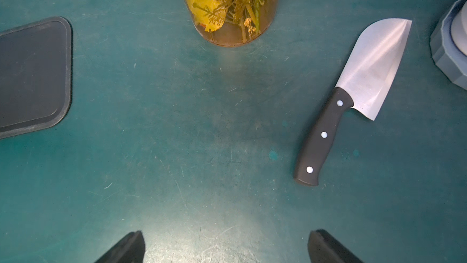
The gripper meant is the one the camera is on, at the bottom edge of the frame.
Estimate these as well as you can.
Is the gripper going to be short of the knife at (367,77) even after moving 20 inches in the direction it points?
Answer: Nope.
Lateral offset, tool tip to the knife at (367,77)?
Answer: Right by 8.0 inches.
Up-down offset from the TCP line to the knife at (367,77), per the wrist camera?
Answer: Up by 2.2 inches.
